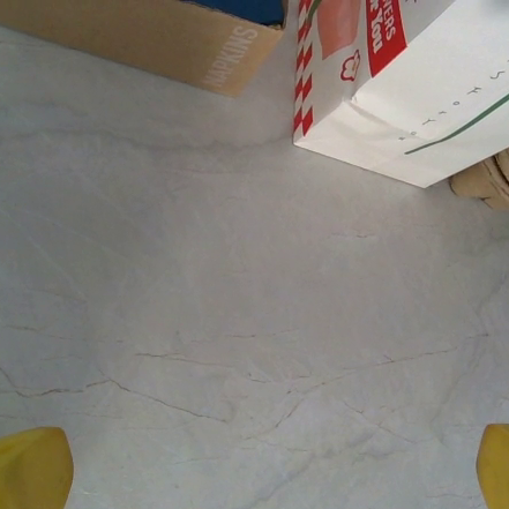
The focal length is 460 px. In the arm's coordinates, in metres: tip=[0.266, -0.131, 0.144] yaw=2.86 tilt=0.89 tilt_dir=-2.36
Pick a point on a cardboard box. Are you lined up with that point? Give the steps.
Cardboard box: pixel (137, 35)
Where the gripper would land if it went straight down: (123, 432)
Gap right in the image ~ -0.017 m (as if seen from straight overhead; perspective puts the point's pixel right of the landing spot)
Gap up in the image ~ 0.180 m
Image right, in the arm's axes = (cos(yaw), sin(yaw)) = (cos(2.86), sin(2.86)) = (-0.961, 0.278)
Image up, in the arm's axes = (-sin(yaw), cos(yaw)) = (-0.278, -0.961)
Move = gap right * image right + gap up * image up = -0.017 * (-0.961, 0.278) + 0.180 * (-0.278, -0.961) = (-0.034, -0.178) m
New position = tip + move = (0.266, -0.131) + (-0.034, -0.178) = (0.232, -0.309) m
Distance to move = sqrt((-0.034)**2 + (-0.178)**2) = 0.181 m
Lined up (within 0.02 m)? 0.181 >= 0.02, so no
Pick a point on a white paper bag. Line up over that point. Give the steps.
White paper bag: pixel (461, 81)
Where the gripper would land if it went straight down: (123, 432)
Gap right in the image ~ 0.118 m
Gap up in the image ~ 0.157 m
Image right, in the arm's axes = (cos(yaw), sin(yaw)) = (cos(2.86), sin(2.86)) = (-0.961, 0.278)
Image up, in the arm's axes = (-sin(yaw), cos(yaw)) = (-0.278, -0.961)
Move = gap right * image right + gap up * image up = 0.118 * (-0.961, 0.278) + 0.157 * (-0.278, -0.961) = (-0.157, -0.118) m
New position = tip + move = (0.266, -0.131) + (-0.157, -0.118) = (0.109, -0.249) m
Distance to move = sqrt((-0.157)**2 + (-0.118)**2) = 0.196 m
Already lined up (within 0.02 m)? 0.196 >= 0.02, so no
